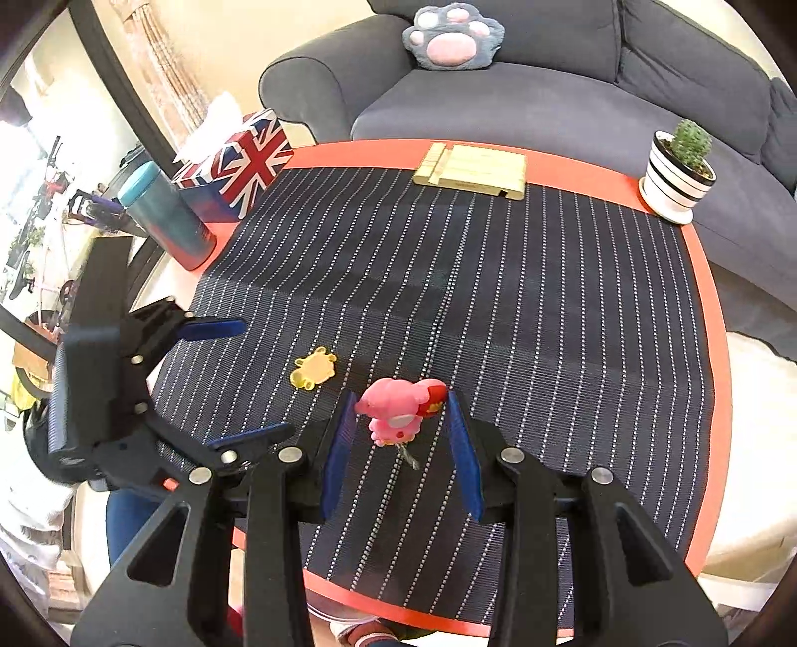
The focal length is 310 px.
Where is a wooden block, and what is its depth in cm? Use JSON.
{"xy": [471, 172], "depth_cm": 31.3}
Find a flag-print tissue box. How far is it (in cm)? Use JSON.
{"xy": [239, 162], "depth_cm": 33.6}
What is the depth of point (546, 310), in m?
0.239
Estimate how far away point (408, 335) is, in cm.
24.4
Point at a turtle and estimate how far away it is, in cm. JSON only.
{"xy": [314, 371], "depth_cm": 23.7}
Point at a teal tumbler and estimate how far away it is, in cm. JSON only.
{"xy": [167, 217], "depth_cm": 27.8}
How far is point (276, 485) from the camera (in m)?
0.064
